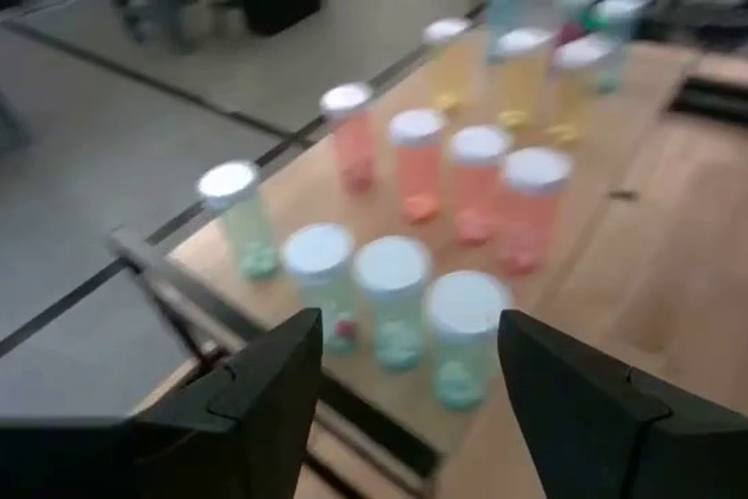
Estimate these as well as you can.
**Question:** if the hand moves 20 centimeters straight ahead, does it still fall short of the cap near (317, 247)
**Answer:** Nope

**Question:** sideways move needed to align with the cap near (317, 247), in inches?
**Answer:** 1.3 inches to the left

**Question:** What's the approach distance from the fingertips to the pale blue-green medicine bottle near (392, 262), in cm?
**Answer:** 5.7 centimeters

